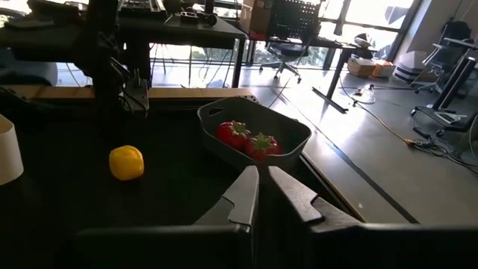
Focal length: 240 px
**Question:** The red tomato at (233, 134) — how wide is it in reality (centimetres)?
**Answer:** roughly 6.1 cm

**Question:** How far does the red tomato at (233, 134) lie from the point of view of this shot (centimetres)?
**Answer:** roughly 45.0 cm

